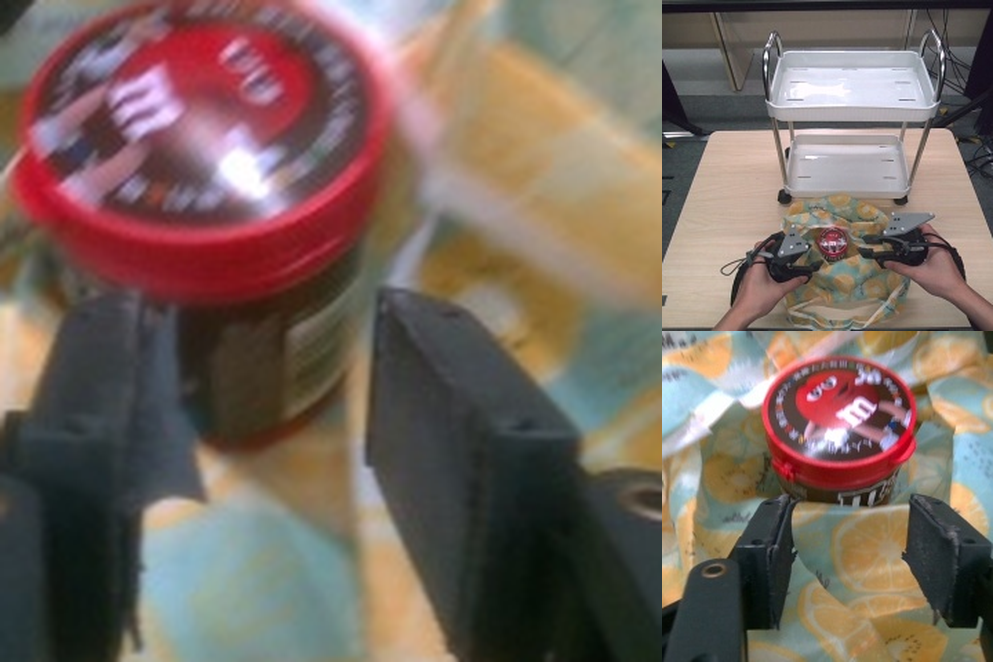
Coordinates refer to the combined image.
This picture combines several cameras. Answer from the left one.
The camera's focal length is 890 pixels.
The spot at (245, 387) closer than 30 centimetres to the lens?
yes
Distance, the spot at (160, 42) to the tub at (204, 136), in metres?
0.027 metres
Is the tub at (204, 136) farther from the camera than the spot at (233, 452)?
no
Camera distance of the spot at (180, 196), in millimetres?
138 millimetres
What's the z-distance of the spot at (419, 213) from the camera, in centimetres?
16.4 centimetres
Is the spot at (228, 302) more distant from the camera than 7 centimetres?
yes
